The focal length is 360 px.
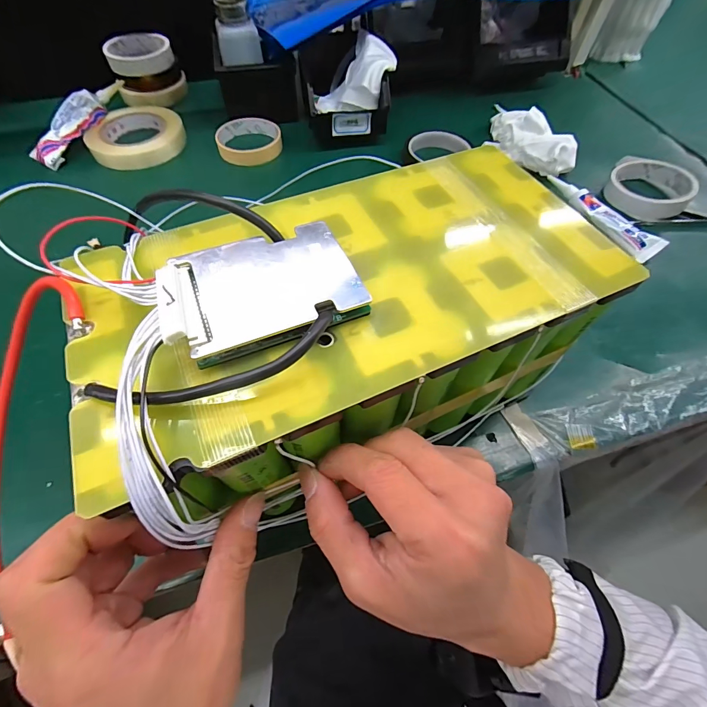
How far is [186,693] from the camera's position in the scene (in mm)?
143

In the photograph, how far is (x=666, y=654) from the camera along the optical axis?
212 mm

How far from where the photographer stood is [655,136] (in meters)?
0.533

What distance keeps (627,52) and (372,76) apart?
48.3cm

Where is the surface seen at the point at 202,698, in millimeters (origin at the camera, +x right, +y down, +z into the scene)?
(-61, 139, 146)

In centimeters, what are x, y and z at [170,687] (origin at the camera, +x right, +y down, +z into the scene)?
(-7.1, 12.9, 14.0)

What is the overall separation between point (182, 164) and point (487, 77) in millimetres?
476

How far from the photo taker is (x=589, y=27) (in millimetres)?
549

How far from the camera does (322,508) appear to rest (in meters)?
0.170

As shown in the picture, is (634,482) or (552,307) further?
(634,482)

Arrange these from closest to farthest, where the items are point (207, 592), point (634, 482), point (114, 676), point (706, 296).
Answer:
point (114, 676) → point (207, 592) → point (706, 296) → point (634, 482)

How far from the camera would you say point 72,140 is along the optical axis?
0.474 metres

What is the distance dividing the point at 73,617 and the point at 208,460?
6.8cm

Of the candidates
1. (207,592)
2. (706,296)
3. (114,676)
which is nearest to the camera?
(114,676)

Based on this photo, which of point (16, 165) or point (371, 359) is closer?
point (371, 359)

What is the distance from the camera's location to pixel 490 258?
19.5cm

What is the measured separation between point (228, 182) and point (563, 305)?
473 mm

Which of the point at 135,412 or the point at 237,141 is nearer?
the point at 135,412

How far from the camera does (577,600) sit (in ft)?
0.654

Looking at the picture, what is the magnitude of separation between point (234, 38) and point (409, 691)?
717 millimetres

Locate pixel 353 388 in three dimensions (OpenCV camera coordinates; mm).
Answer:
(0, 15, 154)

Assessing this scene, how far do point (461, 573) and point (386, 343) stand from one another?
0.095m

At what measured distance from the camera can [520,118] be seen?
1.531ft
